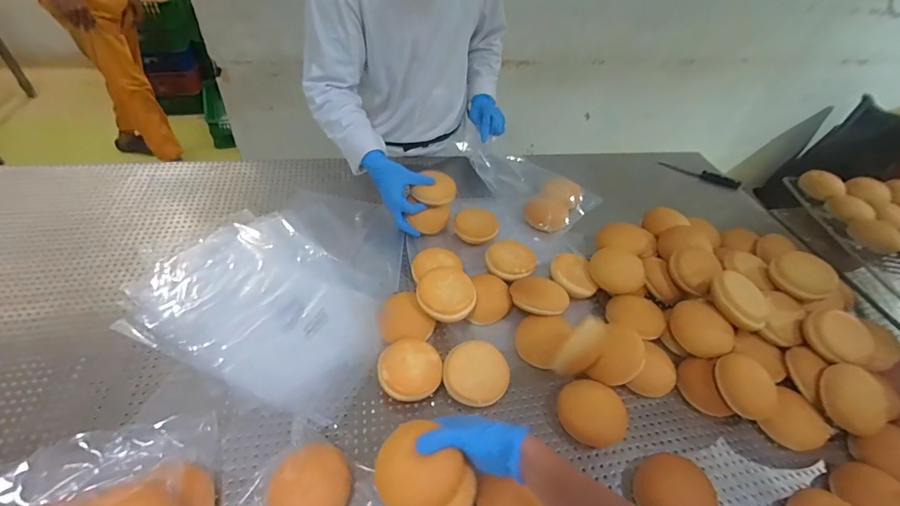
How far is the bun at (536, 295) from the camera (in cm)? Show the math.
Edges: (509, 293), (569, 297)
Real size ~ 10.8 cm
Apparent size = sqrt((569 - 509)**2 + (297 - 293)**2) = 60 px
Focal length ~ 410 px
Depth = focal length * real size / apparent size = 410 * 10.8 / 60 = 73.8 cm
